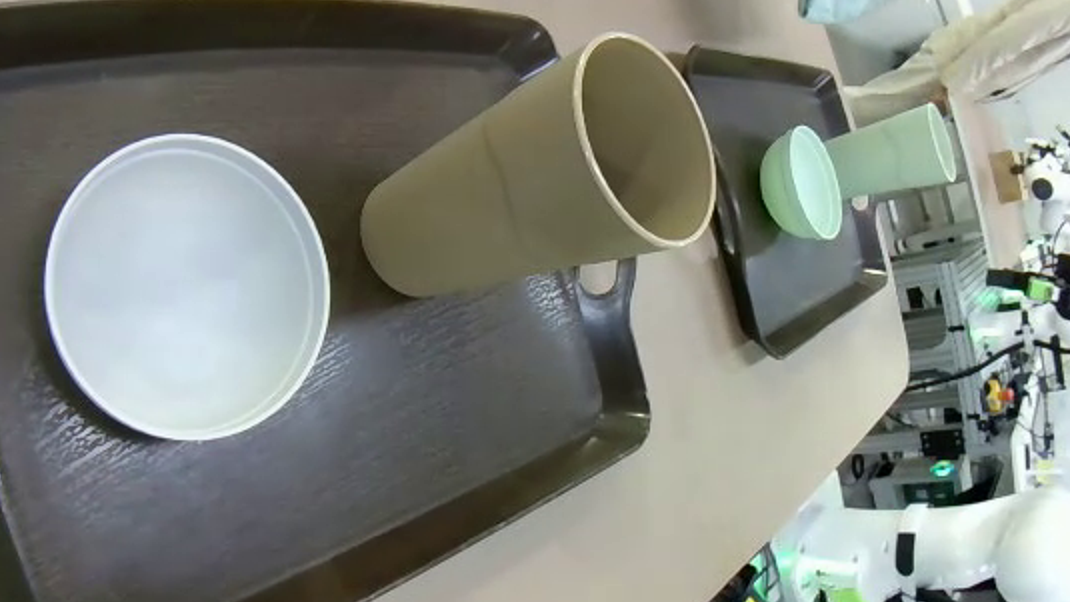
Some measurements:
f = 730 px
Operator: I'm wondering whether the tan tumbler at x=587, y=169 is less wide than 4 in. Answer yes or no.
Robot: yes
